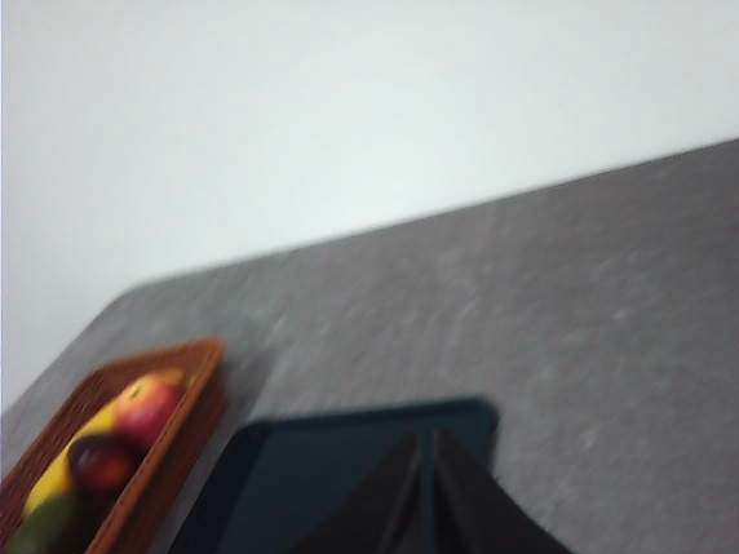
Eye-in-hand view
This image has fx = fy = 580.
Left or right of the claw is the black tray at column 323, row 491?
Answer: Easy: left.
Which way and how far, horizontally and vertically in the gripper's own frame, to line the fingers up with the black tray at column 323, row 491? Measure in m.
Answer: It's 0.082 m to the left and 0.239 m down in the gripper's frame.
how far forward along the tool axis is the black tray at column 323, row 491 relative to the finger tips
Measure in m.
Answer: 0.284 m more.
